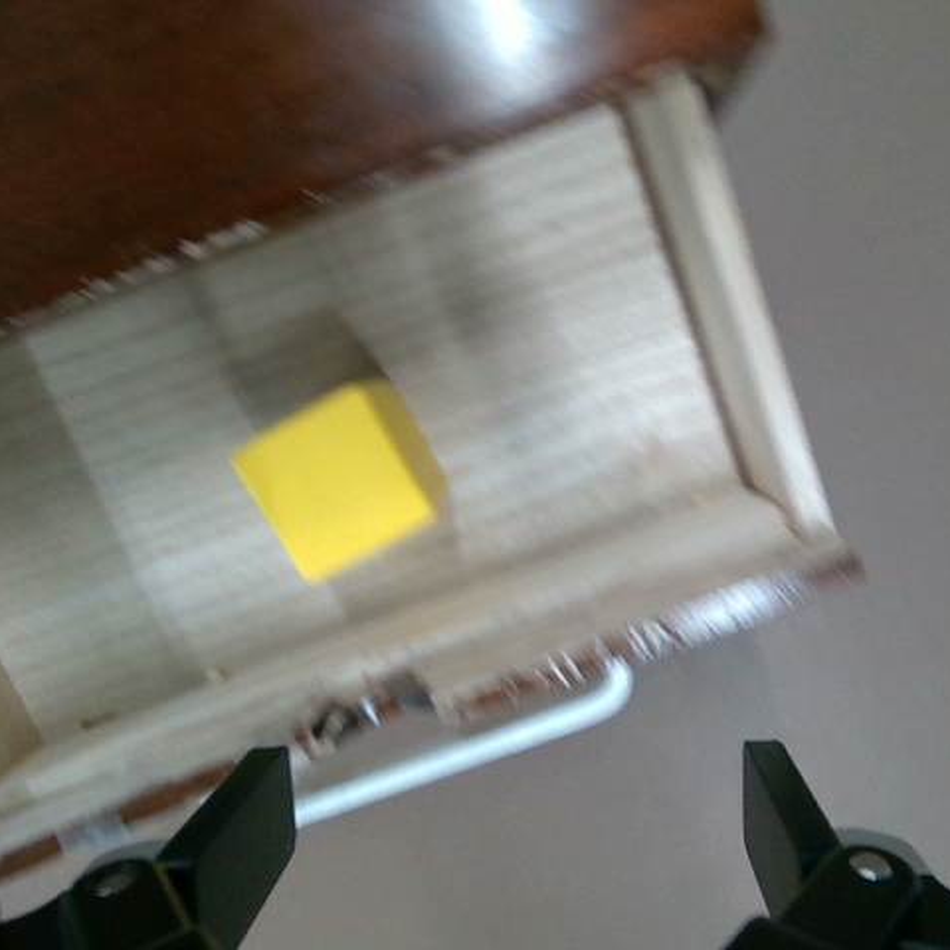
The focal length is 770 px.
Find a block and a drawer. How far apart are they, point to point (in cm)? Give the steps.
Block: pixel (347, 479), depth ≈ 24.5 cm
Drawer: pixel (553, 291), depth ≈ 28.5 cm
Difference in the image plane ≈ 9.5 cm
Depth difference = 28.5 − 24.5 = 4.0 cm
Distance = √(difference in the image plane² + depth difference²) = √(9.5² + 4.0²) = 10.3 cm
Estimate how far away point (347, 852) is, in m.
0.434
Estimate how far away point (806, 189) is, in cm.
39.6
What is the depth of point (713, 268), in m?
0.253
